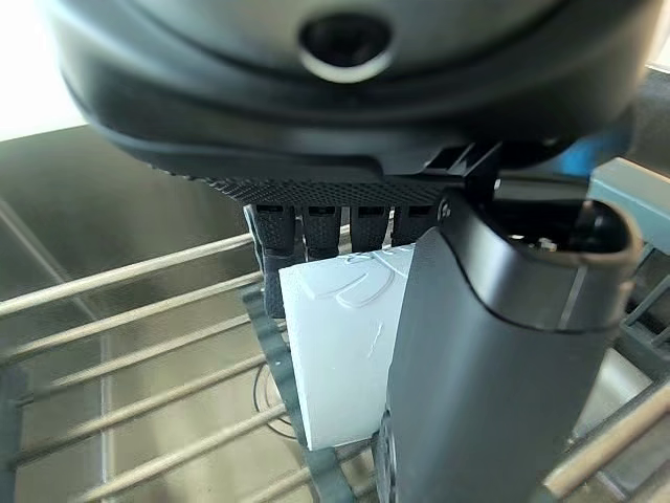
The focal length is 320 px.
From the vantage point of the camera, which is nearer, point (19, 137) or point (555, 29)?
point (555, 29)

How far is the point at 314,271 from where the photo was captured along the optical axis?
9.9 cm

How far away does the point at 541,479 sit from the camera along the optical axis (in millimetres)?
79

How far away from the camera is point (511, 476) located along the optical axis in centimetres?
7.6

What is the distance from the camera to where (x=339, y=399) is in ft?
0.34

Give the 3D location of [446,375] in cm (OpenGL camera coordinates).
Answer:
(2.1, -2.5, -7.2)

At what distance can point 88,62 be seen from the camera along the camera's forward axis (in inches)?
1.66

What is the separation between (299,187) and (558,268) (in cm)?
5.8

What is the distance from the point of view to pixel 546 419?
0.07 m

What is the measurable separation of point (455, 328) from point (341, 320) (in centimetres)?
3.8

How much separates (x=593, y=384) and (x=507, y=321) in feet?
0.08

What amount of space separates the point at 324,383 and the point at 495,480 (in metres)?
0.05

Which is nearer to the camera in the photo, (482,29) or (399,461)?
(482,29)

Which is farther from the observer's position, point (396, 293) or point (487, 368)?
point (396, 293)

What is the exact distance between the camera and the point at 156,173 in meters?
0.29

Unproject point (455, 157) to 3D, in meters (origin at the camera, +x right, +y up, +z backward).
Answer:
(0.022, 0.022, -0.066)

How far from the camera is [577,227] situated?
0.07m

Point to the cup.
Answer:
(340,347)
